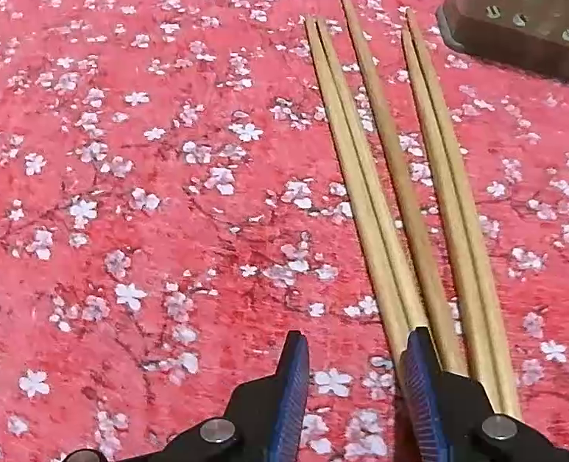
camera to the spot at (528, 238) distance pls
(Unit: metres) Around 0.162 m.
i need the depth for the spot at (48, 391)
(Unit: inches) Roughly 4.6 in from the viewpoint.
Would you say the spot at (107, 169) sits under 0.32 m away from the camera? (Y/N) Y
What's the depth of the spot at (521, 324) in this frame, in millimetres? About 140 mm.
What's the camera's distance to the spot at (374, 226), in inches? 6.2 in or so.
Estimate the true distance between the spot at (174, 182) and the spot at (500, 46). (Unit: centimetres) That's roughly 20.4 cm.
